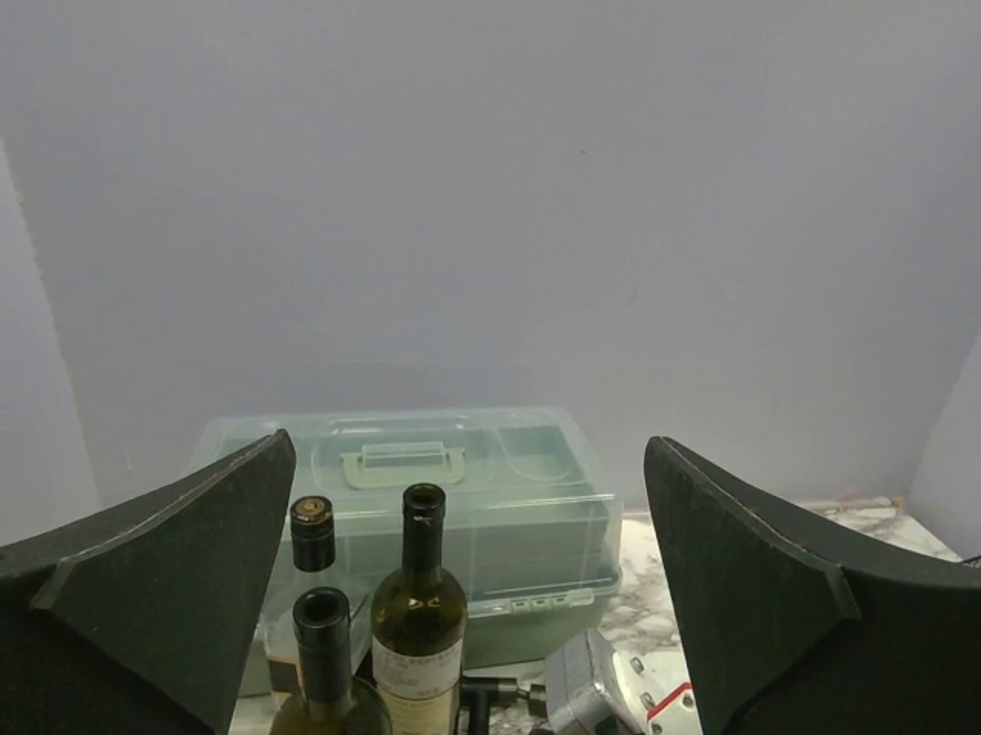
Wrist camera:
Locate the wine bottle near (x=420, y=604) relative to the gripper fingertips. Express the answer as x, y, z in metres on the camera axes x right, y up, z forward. (-0.047, -0.145, 0.280)
